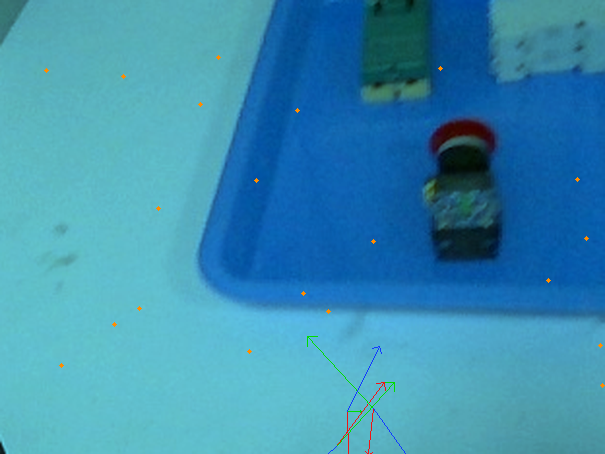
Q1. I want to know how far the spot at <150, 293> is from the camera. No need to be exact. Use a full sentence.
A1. Seen from the camera, the spot at <150, 293> lies at a depth of 0.47 metres.

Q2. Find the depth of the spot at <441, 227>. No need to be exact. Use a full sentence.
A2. Along the camera's viewing axis, the spot at <441, 227> is 0.42 metres out.

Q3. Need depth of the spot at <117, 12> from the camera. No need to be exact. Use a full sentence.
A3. The spot at <117, 12> appears at a camera distance of 0.69 metres.

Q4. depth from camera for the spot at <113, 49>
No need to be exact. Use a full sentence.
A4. The depth of the spot at <113, 49> is 0.65 metres.

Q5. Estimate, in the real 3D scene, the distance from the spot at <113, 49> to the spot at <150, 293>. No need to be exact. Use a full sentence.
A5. The real-world distance between the spot at <113, 49> and the spot at <150, 293> is approximately 0.27 metres.

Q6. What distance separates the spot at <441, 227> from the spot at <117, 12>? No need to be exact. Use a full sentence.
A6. The straight-line distance between the spot at <441, 227> and the spot at <117, 12> is 0.41 metres.

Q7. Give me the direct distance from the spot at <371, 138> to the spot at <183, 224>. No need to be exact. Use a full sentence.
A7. Going straight from the spot at <371, 138> to the spot at <183, 224> covers 0.13 metres.

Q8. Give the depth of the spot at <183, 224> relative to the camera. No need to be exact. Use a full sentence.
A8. From the viewpoint of this photo, the spot at <183, 224> is 0.50 metres away.

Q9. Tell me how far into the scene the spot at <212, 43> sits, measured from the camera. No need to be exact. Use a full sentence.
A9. From the look of it, the spot at <212, 43> is 0.63 metres from the camera.

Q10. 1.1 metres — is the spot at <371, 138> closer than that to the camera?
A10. Yep

